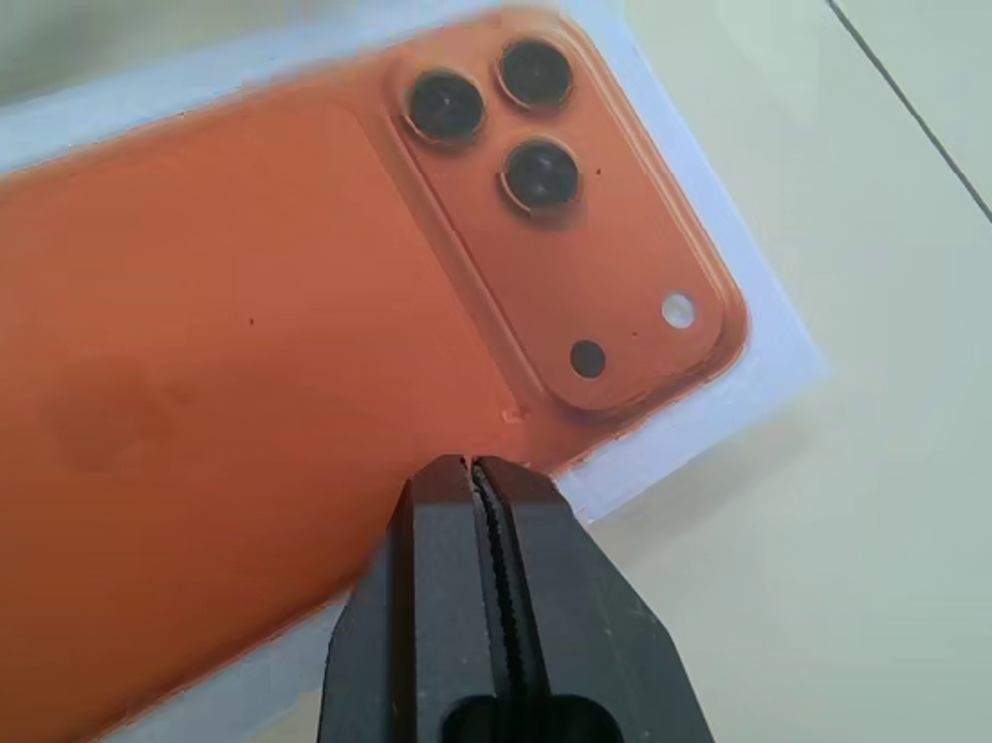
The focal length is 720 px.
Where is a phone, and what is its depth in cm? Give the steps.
Position in the image: (152, 368)
Opposite edges: (50, 164), (309, 610)
Apparent size = sqrt((309 - 50)**2 + (610 - 164)**2) = 516 px
True size ~ 7.2 cm
Depth = focal length * true size / apparent size = 720 * 7.2 / 516 = 10.0 cm
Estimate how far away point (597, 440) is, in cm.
10.9
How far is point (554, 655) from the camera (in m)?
0.060
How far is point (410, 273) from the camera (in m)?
0.107
